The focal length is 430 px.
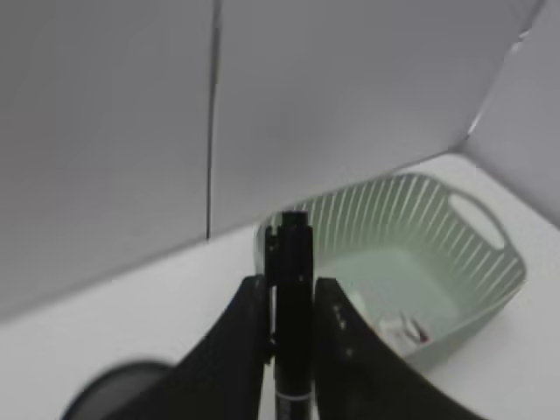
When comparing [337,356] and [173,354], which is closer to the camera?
[337,356]

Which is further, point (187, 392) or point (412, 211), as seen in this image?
point (412, 211)

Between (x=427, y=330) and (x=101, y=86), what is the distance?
34.4 centimetres

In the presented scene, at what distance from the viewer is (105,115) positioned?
0.316 meters

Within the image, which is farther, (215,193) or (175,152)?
(215,193)

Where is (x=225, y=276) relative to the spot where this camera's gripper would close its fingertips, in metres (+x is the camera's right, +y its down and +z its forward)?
(-0.058, 0.047, 0.313)

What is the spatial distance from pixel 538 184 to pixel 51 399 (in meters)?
0.581

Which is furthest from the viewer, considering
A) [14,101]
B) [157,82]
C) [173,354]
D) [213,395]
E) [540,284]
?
[540,284]

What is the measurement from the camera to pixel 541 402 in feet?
1.194

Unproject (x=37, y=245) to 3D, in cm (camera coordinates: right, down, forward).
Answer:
(-19.6, 4.1, 35.0)

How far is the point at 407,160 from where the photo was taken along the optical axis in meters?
0.593

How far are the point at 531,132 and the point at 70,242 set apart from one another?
21.33 inches

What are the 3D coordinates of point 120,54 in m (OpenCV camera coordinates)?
(-0.108, -0.095, 0.295)

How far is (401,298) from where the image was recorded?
43.2 cm

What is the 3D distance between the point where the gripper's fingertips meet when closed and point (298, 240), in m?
0.026

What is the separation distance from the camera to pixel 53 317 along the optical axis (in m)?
0.389

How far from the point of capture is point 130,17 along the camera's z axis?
283 millimetres

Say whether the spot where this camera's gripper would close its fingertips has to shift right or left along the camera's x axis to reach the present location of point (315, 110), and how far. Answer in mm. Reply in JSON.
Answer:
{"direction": "right", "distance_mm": 33}

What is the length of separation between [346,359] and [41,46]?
27.1 centimetres

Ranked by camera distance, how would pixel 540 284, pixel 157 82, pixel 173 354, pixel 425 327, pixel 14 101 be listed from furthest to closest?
pixel 540 284
pixel 425 327
pixel 173 354
pixel 157 82
pixel 14 101

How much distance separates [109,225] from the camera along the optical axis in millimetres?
380

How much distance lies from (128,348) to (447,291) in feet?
1.008

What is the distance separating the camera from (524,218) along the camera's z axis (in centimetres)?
53.6

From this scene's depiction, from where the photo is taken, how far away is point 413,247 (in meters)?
0.472

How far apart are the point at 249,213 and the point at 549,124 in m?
0.380

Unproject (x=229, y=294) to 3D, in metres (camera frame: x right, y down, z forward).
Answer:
(-0.049, 0.097, 0.419)

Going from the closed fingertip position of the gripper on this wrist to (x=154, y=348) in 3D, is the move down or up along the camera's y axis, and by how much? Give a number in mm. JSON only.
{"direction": "down", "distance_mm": 98}
